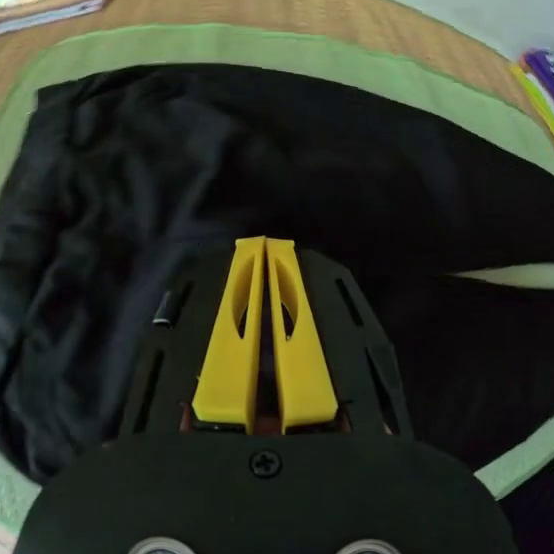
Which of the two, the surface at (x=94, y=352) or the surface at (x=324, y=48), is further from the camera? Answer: The surface at (x=324, y=48).
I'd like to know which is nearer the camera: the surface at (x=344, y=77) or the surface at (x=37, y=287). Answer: The surface at (x=37, y=287).
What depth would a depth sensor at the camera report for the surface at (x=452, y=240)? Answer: 0.310 metres.
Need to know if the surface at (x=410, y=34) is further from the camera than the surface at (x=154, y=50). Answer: Yep.
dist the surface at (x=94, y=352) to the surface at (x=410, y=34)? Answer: 0.770 metres.
